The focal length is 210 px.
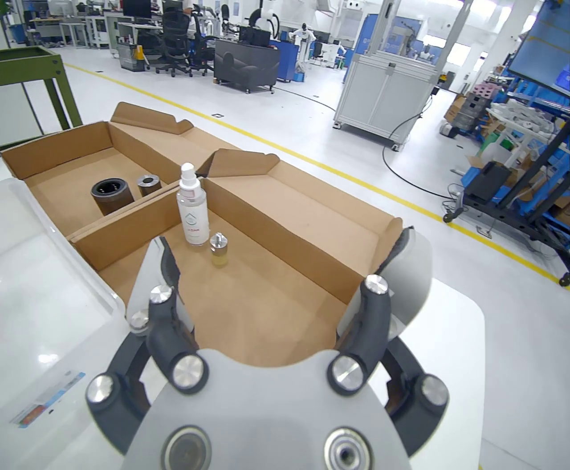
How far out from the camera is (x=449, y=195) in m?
1.90

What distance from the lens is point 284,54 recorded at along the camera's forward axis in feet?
13.17

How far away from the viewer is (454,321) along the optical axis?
331mm

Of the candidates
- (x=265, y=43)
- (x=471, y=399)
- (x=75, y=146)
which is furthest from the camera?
(x=265, y=43)

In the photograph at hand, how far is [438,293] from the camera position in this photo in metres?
0.36

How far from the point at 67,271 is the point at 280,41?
483.0 centimetres

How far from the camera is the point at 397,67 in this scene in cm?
216.5

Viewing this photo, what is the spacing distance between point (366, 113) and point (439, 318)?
111.59 inches

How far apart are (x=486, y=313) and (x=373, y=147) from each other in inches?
79.08

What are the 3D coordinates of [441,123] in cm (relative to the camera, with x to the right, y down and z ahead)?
(307.5, -189.9, 376.8)

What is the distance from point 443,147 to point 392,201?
2.07m

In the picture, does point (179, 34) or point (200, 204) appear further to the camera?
point (179, 34)

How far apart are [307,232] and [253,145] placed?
1.86 m

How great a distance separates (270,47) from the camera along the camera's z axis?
3348 mm

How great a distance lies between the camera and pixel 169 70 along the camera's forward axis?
378.7 centimetres

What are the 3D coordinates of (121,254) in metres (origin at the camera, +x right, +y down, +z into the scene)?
(-0.238, 0.045, 0.319)

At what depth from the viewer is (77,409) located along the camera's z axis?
19.8cm

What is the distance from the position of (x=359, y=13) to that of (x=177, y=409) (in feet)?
29.86

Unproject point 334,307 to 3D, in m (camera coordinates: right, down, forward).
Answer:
(0.085, 0.124, 0.319)

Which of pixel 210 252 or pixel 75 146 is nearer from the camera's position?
pixel 210 252

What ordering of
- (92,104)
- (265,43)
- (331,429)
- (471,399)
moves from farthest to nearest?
(265,43) → (92,104) → (471,399) → (331,429)

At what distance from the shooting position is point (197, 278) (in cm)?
31.9

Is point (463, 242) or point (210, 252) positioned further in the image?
point (463, 242)
